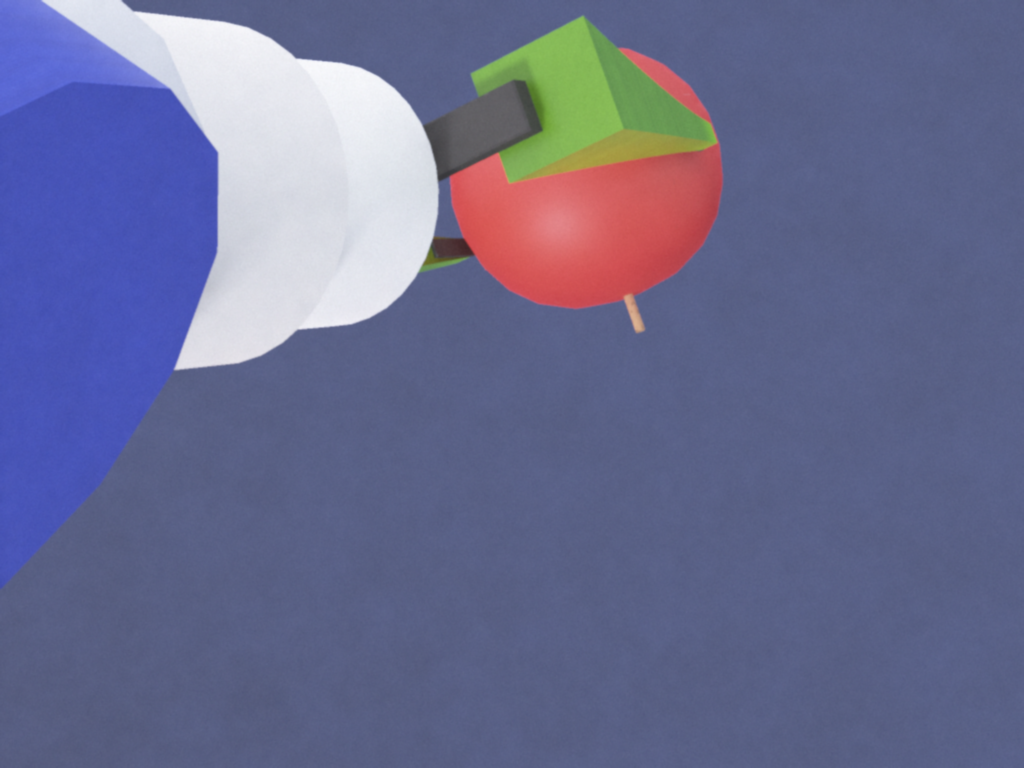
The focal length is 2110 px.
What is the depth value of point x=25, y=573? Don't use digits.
One hundred fifty-eight centimetres
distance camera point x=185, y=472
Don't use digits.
One hundred sixty-two centimetres
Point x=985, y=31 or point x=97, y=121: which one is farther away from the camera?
Point x=985, y=31
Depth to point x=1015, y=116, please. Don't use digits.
One hundred seventy-six centimetres
